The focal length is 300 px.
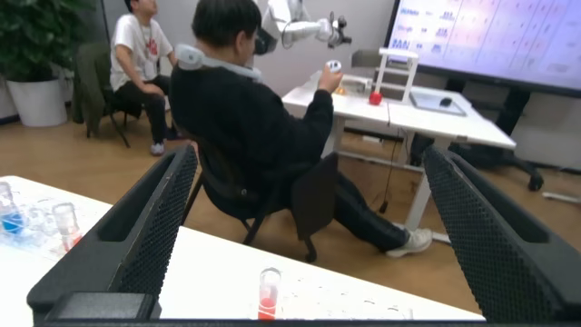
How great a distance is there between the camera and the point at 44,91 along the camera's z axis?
102.16 inches

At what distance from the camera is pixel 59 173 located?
2065 millimetres

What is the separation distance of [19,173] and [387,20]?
10.243 feet

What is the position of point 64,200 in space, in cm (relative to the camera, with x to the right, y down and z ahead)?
(-53.0, 8.0, 69.3)

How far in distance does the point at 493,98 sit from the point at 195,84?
278.4 cm

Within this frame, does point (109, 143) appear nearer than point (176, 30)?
Yes

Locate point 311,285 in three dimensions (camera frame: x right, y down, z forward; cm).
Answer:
(4.4, 22.0, 54.4)

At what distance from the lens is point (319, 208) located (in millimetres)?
1208

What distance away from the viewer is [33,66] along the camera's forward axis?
2.415m

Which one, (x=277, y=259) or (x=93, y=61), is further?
(x=93, y=61)

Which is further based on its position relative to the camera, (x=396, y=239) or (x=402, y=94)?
(x=402, y=94)

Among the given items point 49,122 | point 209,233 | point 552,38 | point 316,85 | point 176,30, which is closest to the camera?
point 209,233

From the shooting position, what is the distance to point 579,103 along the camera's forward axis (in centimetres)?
263.6

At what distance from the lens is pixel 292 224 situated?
5.974 ft

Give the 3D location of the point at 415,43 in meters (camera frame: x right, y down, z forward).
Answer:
(1.067, -1.037, 2.459)

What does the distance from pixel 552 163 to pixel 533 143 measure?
0.299 meters

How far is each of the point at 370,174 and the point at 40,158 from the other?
260.6 cm

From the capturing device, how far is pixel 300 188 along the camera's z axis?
1.085m

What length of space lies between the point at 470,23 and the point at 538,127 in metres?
1.323

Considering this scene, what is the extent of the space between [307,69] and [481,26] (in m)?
1.543

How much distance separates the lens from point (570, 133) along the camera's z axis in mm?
2762

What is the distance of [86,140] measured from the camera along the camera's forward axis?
2558 millimetres

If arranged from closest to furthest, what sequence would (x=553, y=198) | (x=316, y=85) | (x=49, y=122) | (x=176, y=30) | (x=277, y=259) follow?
(x=277, y=259)
(x=316, y=85)
(x=553, y=198)
(x=49, y=122)
(x=176, y=30)
